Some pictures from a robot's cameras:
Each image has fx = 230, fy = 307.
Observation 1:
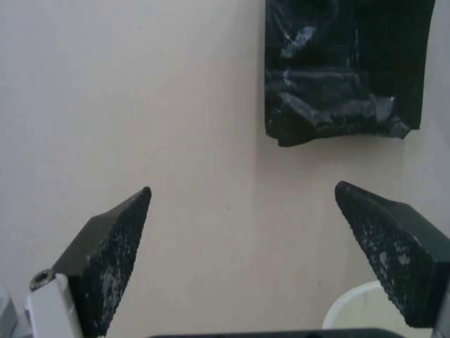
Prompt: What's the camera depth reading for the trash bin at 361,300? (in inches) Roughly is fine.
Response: 13 inches.

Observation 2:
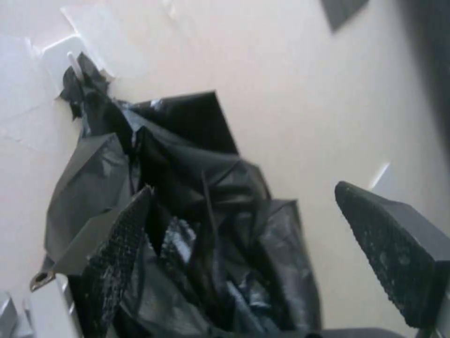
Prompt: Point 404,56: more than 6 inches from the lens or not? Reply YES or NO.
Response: YES.

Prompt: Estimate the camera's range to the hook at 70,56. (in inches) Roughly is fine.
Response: 10 inches.

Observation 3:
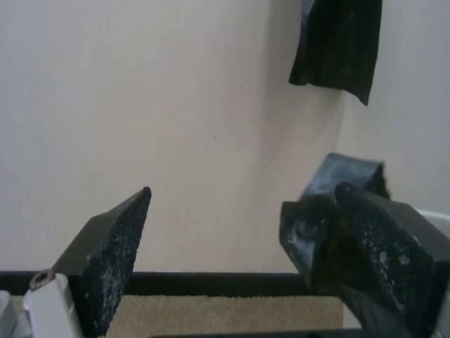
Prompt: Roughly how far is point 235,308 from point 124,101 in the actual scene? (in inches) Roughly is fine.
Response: 18 inches.

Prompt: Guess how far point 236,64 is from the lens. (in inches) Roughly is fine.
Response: 18 inches.

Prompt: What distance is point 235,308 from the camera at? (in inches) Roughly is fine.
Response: 23 inches.

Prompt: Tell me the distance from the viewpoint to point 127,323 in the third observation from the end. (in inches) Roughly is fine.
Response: 22 inches.

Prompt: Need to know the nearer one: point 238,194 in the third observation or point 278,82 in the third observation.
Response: Point 278,82 in the third observation.

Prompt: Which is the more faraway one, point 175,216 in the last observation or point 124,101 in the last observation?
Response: Point 175,216 in the last observation.

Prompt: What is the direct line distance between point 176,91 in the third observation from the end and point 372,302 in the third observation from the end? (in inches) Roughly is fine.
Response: 16 inches.

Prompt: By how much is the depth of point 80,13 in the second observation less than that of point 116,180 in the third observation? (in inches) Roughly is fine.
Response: 10 inches.

